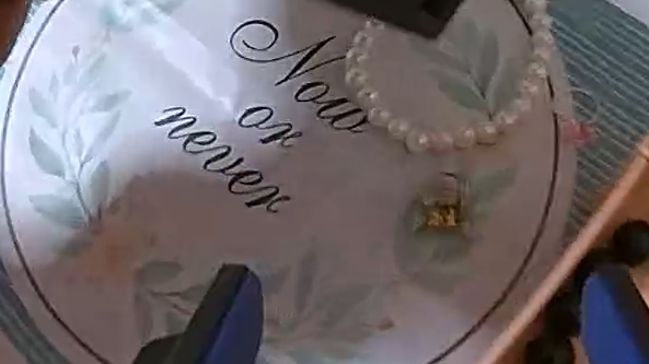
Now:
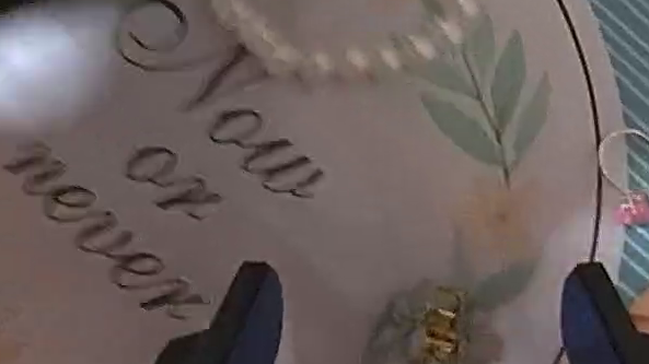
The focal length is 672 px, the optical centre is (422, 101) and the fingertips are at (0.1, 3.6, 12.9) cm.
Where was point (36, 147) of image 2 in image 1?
[177, 109]
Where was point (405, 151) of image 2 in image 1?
[421, 104]
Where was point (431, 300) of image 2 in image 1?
[443, 195]
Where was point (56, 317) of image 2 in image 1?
[183, 217]
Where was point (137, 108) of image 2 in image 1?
[247, 84]
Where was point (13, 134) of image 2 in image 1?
[161, 103]
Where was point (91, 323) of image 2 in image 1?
[209, 219]
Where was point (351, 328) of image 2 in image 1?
[388, 216]
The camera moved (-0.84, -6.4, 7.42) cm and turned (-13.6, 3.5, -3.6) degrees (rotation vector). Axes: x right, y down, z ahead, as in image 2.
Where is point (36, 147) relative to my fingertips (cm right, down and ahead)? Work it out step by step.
Same point in image 1: (177, 109)
Lens distortion: large, but it mostly cancels out here
With the camera's turn undone = (177, 109) rotated by (13.6, -3.5, 3.6) degrees = (126, -73)
Parallax in y = -73 - 147 = -220 px
Pixels from centre = -73 - 101 = -174 px
Depth = (focal length * move down - pixels from centre * move ahead) / parallax = (672 * (-6.4) - (-174) * 7.42) / (-220) = (-4300.8 - (-1291.08)) / (-220) = -3009.72 / (-220) = 13.7 cm
Right of the camera ≈ -8.9 cm
Down from the camera ≈ 1.0 cm
From the fingertips = (right, down, depth) - fingertips = (-8.9, 1.0, 13.7) - (0.1, 3.6, 12.9) = (-9.0, -2.6, 0.8) cm
Is that point where the fingertips would close? no
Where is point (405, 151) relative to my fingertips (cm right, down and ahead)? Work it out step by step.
Same point in image 1: (421, 104)
Lens distortion: small
With the camera's turn undone = (421, 104) rotated by (13.6, -3.5, 3.6) degrees = (384, -60)
Parallax in y = -60 - 151 = -211 px
Pixels from centre = -60 - 101 = -161 px
Depth = (focal length * move down - pixels from centre * move ahead) / parallax = (672 * (-6.4) - (-161) * 7.42) / (-211) = (-4300.8 - (-1194.62)) / (-211) = -3106.18 / (-211) = 14.7 cm
Right of the camera = (x - centre x) * depth / focal length = (405 - 422) * 14.7 / 672 = -0.4 cm
Down from the camera = (y - centre y) * depth / focal length = (151 - 101) * 14.7 / 672 = 1.1 cm
From the fingertips = (right, down, depth) - fingertips = (-0.4, 1.1, 14.7) - (0.1, 3.6, 12.9) = (-0.5, -2.5, 1.8) cm
Is that point where the fingertips would close? no
